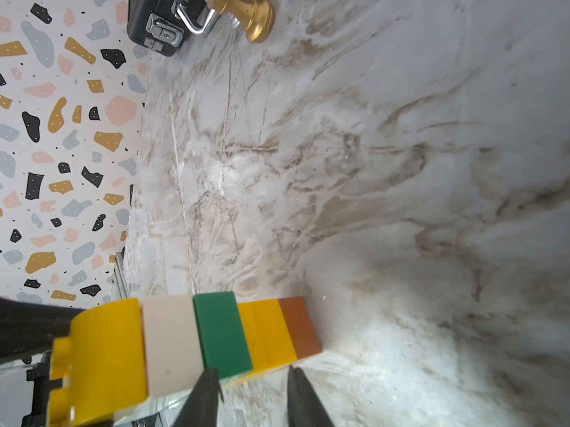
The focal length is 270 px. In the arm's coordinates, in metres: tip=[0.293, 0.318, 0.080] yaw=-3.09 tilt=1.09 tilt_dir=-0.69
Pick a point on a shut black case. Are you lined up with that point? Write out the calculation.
Shut black case: at (157, 17)
Where the gripper would land if it went straight down: (363, 354)
Offset right in the picture ~ -0.203 m
Offset up in the picture ~ 0.314 m
Picture right, in the arm's axes = (cos(yaw), sin(yaw)) = (cos(-3.09), sin(-3.09)) = (-0.999, -0.052)
Picture up, in the arm's axes = (-sin(yaw), cos(yaw)) = (0.052, -0.999)
Move = offset right * picture right + offset up * picture up = -0.203 * (-0.999, -0.052) + 0.314 * (0.052, -0.999) = (0.219, -0.303) m
Goal = tip + move = (0.293, 0.318) + (0.219, -0.303) = (0.512, 0.015) m
Distance to move = sqrt(0.219**2 + (-0.303)**2) = 0.374 m
Lined up (within 0.02 m)? 0.374 >= 0.02, so no
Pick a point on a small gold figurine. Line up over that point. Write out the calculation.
Small gold figurine: at (245, 11)
Where the gripper would land if it went straight down: (363, 354)
Offset right in the picture ~ -0.058 m
Offset up in the picture ~ 0.213 m
Picture right, in the arm's axes = (cos(yaw), sin(yaw)) = (cos(-3.09), sin(-3.09)) = (-0.999, -0.052)
Picture up, in the arm's axes = (-sin(yaw), cos(yaw)) = (0.052, -0.999)
Move = offset right * picture right + offset up * picture up = -0.058 * (-0.999, -0.052) + 0.213 * (0.052, -0.999) = (0.069, -0.210) m
Goal = tip + move = (0.293, 0.318) + (0.069, -0.210) = (0.362, 0.108) m
Distance to move = sqrt(0.069**2 + (-0.210)**2) = 0.221 m
Already lined up (within 0.02 m)? 0.221 >= 0.02, so no
